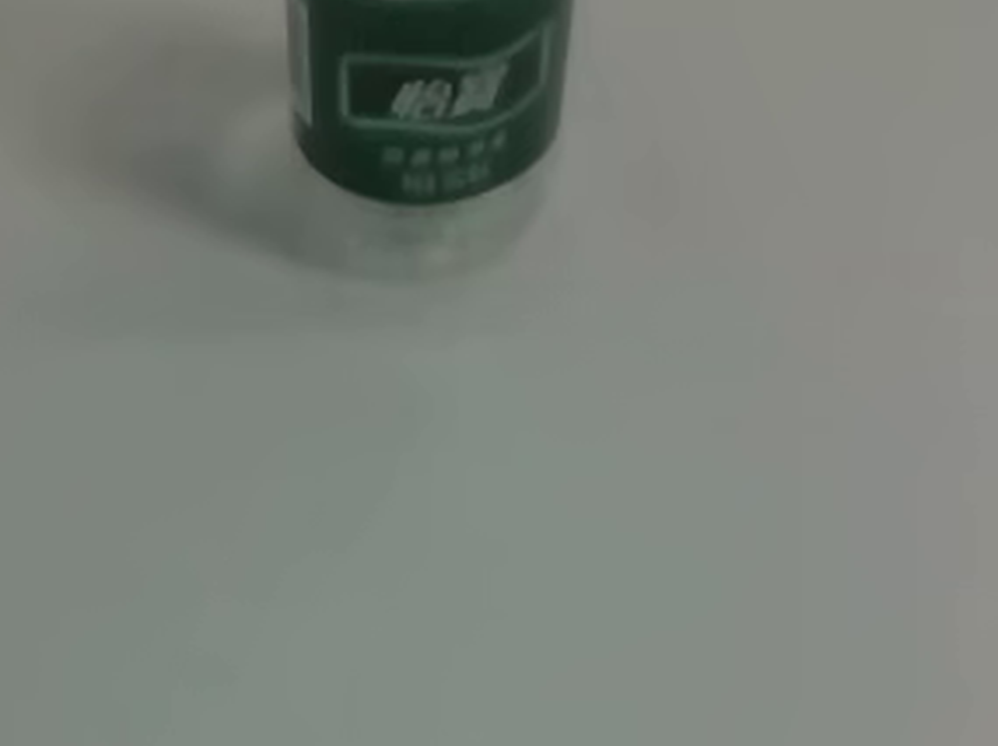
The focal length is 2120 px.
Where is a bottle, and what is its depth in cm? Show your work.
Location: (432, 33)
Opposite edges: (292, 40), (569, 40)
Size in the image = 569 - 292 = 277 px
True size ~ 5.6 cm
Distance = focal length * true size / size in the image = 2120 * 5.6 / 277 = 42.9 cm
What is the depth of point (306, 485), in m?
0.435
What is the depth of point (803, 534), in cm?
42.6
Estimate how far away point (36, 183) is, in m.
0.491
